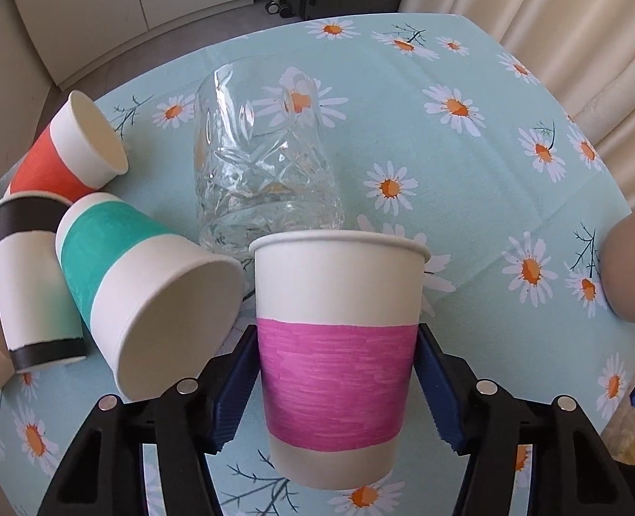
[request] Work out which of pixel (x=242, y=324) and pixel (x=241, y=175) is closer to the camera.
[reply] Pixel (x=241, y=175)
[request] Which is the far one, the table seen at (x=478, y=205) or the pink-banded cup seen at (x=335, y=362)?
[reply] The table
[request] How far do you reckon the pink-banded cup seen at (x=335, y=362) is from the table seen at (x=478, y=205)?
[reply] Approximately 159 mm
